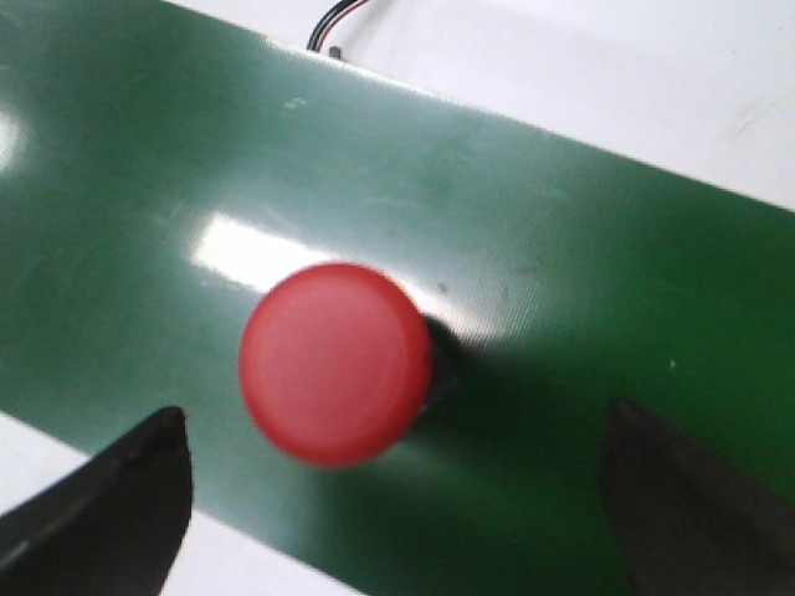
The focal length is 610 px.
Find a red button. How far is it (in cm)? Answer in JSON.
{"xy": [338, 354], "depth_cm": 11.2}
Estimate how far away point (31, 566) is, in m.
0.067
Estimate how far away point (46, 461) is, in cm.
27.4
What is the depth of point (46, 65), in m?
0.218
